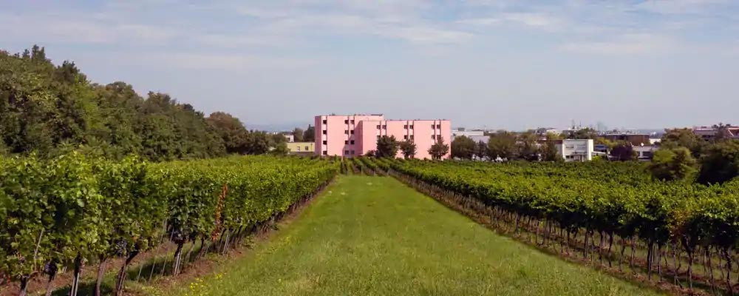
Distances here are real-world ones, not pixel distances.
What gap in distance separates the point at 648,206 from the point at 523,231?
1268 centimetres

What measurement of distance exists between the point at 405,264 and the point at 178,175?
7137 mm

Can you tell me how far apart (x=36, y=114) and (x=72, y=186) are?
45.0 metres

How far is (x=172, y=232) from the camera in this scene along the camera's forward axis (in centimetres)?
1730

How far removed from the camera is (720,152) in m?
58.0

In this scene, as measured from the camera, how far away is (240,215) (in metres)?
22.5

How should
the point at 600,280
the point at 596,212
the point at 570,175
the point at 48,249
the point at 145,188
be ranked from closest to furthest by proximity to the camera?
the point at 48,249, the point at 145,188, the point at 600,280, the point at 596,212, the point at 570,175

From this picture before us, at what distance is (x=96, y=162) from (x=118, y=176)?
1.27 m

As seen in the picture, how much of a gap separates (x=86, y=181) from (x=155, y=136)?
229ft

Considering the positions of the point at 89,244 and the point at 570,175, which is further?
the point at 570,175

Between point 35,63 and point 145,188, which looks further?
point 35,63

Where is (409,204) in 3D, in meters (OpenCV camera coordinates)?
(2.98, 4.18, 46.72)

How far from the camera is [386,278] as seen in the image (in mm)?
15797

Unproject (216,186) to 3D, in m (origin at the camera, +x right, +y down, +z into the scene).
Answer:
(-4.66, 1.16, 19.23)

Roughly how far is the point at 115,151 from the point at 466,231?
41.3 meters

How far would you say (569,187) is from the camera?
127 feet

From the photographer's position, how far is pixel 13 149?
47.9m

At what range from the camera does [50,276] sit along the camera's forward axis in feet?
36.2

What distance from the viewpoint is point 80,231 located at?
36.9 ft

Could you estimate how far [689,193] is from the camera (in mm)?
30516

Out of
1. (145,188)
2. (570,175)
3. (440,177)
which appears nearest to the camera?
(145,188)

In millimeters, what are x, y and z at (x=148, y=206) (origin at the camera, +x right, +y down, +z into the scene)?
(-4924, 1295, 14117)

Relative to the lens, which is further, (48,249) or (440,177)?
(440,177)
